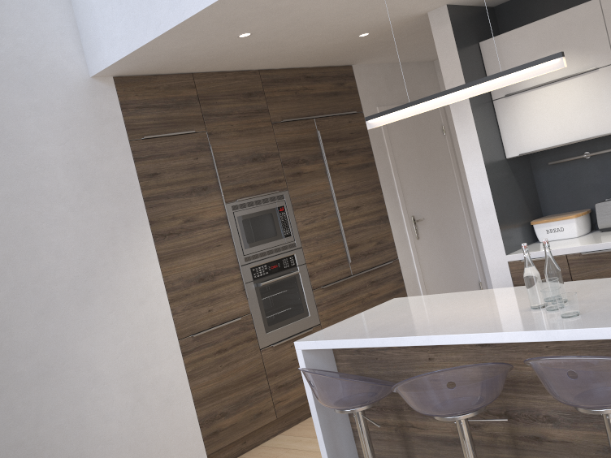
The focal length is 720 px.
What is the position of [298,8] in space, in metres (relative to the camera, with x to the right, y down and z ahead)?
(-0.04, -1.18, 3.83)

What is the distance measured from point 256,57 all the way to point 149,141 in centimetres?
92

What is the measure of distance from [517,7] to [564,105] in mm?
863

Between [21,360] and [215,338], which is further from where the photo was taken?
[215,338]

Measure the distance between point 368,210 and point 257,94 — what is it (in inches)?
53.0

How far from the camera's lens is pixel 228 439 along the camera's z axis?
4.57 m

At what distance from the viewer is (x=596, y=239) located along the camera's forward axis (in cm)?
432

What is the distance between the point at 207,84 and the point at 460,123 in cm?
170

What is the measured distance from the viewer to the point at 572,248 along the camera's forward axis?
4284 mm

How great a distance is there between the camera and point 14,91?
12.9 ft

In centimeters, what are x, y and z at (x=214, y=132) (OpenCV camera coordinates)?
(-61, -65, 484)

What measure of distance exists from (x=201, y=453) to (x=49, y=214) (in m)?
1.70

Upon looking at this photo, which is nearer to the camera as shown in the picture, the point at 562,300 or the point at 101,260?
the point at 562,300

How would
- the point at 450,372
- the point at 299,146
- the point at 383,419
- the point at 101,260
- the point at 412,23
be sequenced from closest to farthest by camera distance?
the point at 450,372
the point at 383,419
the point at 101,260
the point at 412,23
the point at 299,146

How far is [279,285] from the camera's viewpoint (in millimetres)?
11582

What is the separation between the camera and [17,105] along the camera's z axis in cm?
393

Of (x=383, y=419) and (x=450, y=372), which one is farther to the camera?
(x=383, y=419)

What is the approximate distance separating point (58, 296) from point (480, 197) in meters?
2.64

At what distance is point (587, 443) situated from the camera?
8.89 feet

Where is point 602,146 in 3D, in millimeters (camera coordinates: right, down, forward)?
(1929, -536, 4633)

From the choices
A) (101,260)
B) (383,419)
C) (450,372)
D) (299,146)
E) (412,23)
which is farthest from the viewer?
(299,146)

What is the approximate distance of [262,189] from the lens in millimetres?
5062

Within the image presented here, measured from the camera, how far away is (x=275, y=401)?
488cm
